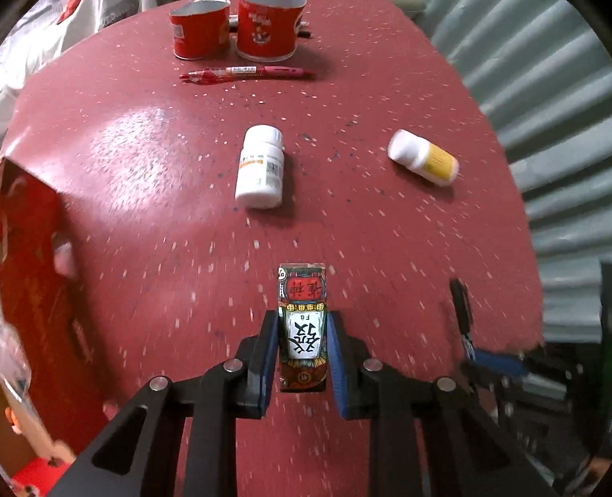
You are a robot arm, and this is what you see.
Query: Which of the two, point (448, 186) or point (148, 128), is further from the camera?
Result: Point (448, 186), by depth.
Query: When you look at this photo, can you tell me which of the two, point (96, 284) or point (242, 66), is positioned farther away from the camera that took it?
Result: It would be point (242, 66).
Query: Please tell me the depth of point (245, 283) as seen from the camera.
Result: Looks like 176 mm.
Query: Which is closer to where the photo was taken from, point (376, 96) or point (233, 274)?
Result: Point (233, 274) is closest.
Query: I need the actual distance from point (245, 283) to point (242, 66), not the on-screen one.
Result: Estimated: 219 mm.
